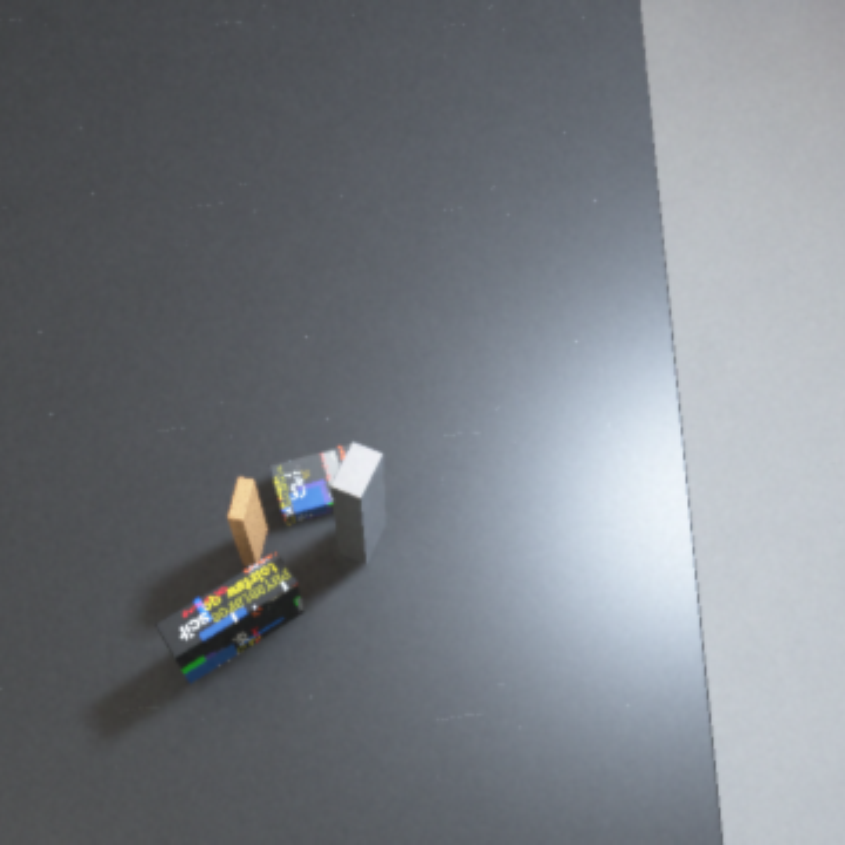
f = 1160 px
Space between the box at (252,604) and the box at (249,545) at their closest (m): 0.020 meters
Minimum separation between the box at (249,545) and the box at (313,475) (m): 0.013 meters
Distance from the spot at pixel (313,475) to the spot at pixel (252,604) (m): 0.126 meters
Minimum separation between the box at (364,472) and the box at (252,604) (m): 0.044 meters
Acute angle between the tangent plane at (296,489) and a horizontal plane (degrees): 0°
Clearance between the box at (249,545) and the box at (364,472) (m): 0.055 meters
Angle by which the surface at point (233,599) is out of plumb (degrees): 90°
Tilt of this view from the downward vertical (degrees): 28°
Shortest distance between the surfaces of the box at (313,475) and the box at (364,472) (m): 0.007 meters
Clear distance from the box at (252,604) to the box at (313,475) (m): 0.044 meters
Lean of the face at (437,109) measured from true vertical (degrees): 90°
